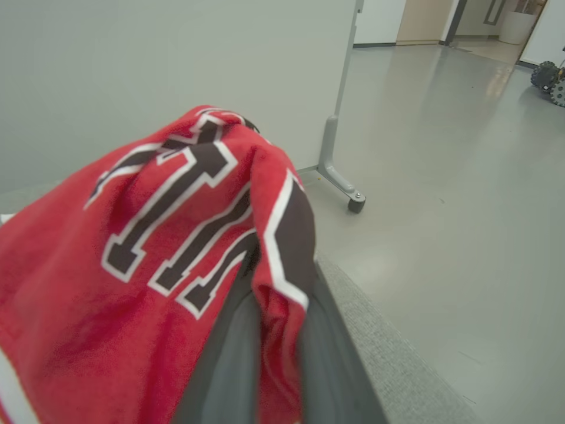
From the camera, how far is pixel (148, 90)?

50.9 cm

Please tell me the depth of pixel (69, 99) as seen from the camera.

46.1 cm

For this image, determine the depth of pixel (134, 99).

50.6 cm

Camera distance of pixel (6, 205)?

26.9 cm

